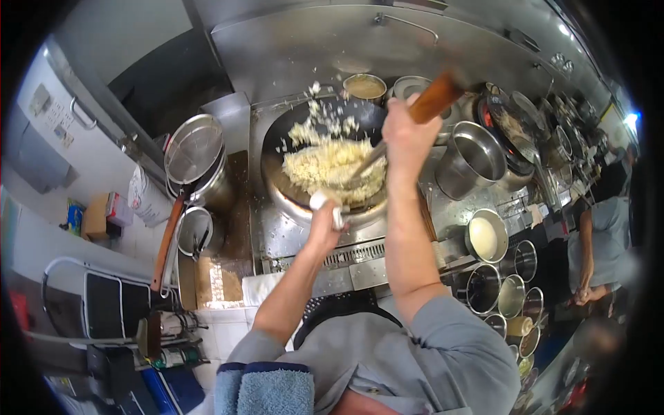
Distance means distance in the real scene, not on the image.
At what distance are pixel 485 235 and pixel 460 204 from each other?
16.8 cm

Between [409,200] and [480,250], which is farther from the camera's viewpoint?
[480,250]

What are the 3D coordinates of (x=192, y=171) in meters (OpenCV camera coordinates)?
(-0.391, -0.114, 0.547)

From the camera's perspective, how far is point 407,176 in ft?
0.851

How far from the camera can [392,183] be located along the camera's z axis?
27.3 centimetres

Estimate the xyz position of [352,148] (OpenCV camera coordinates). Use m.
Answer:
(0.084, -0.170, 0.574)

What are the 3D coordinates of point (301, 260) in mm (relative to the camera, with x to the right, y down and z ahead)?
(-40, 100, 410)

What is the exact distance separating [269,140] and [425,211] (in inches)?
21.65

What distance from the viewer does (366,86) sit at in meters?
0.857

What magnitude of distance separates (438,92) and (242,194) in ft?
2.240

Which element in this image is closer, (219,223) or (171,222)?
(171,222)

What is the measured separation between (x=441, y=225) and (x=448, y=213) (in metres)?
0.061

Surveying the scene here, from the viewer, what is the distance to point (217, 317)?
3.889ft

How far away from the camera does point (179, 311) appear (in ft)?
3.756

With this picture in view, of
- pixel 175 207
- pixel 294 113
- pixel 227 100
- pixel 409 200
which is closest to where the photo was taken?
pixel 409 200

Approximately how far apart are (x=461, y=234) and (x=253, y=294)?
0.741 m

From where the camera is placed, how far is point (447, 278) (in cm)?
59.9

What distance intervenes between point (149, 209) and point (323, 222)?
5.190 ft

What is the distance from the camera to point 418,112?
0.198 meters

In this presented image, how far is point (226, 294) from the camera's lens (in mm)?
603

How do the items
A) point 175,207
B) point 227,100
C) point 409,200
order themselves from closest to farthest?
point 409,200 < point 175,207 < point 227,100

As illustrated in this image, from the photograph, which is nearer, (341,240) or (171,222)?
(171,222)

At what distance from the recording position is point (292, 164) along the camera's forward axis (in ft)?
1.931
